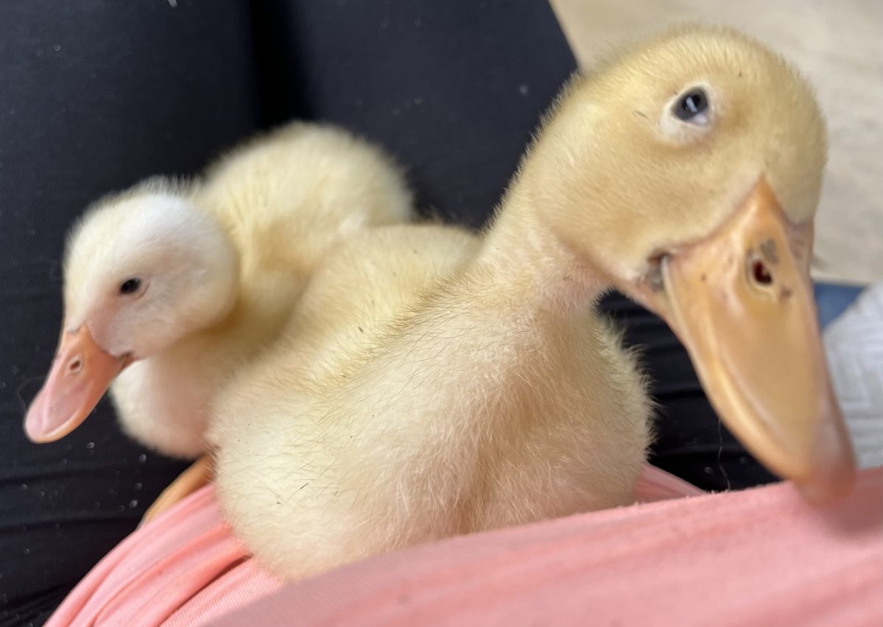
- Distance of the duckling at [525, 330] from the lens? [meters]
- 0.146 metres
